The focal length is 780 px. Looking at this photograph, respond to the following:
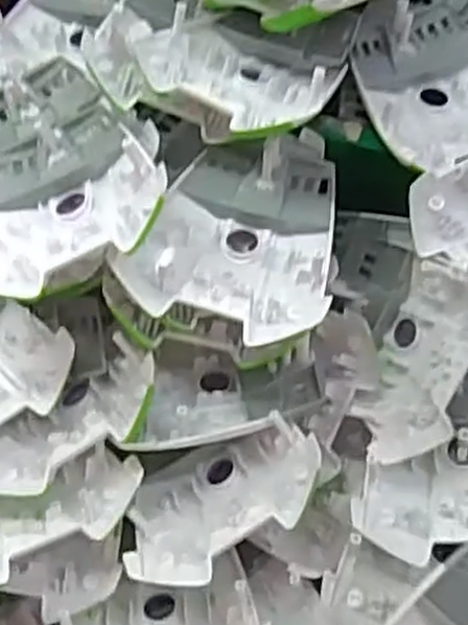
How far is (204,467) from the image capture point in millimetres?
416

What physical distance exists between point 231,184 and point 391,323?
0.112m

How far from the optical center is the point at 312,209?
1.292 ft

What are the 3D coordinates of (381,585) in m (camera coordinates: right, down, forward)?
(0.069, 0.126, 0.378)

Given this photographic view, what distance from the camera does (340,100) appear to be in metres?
0.428

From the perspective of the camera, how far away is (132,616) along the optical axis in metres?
0.401

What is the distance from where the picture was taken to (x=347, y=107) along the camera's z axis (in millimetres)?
428

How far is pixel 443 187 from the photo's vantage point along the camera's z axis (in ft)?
1.256

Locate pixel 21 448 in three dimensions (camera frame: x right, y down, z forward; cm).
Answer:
(-10.6, 6.6, 39.8)

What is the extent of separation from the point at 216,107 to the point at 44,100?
11.5cm

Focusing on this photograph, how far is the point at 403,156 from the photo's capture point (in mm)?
384

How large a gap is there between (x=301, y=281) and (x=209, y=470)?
0.116m

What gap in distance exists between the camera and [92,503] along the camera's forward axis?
1.264 ft

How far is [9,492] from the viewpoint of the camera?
1.249 ft

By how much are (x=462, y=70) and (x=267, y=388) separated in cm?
20.7

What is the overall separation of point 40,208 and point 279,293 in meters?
0.126

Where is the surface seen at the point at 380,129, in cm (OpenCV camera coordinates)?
(7.5, -9.5, 39.2)
